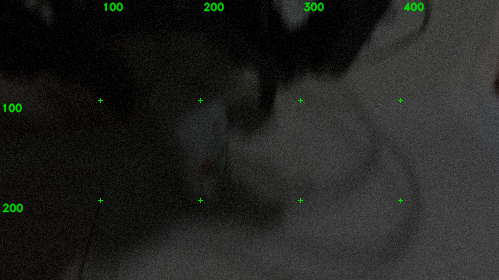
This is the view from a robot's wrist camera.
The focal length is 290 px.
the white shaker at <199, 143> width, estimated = 3.7 cm
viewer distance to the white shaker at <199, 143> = 16.2 cm
